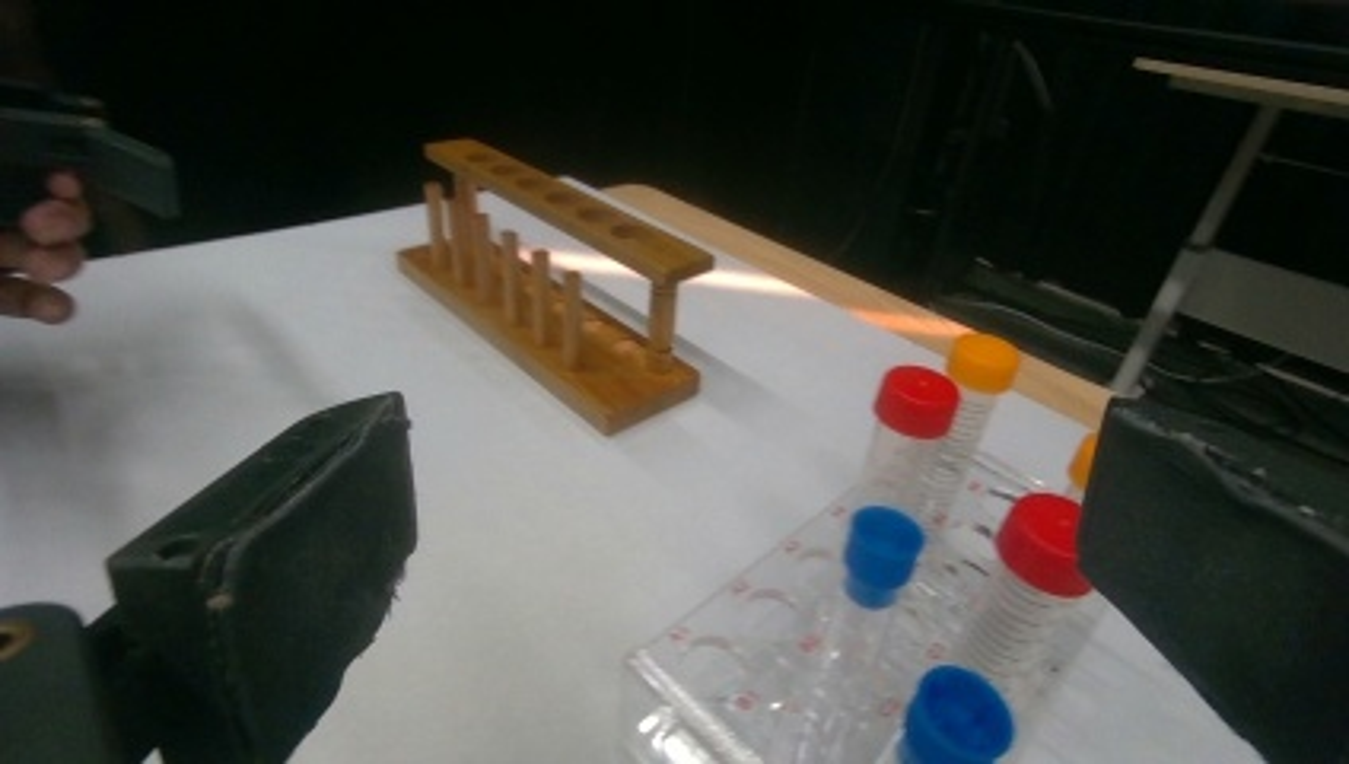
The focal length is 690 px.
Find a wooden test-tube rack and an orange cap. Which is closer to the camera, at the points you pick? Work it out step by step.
Wooden test-tube rack: pixel (606, 364), depth: about 38.7 cm
Orange cap: pixel (981, 358), depth: about 21.5 cm
Compare the depths: 21.5 < 38.7
Answer: orange cap
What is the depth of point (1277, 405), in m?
1.629
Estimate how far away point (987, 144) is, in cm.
148.2
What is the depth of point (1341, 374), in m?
1.649
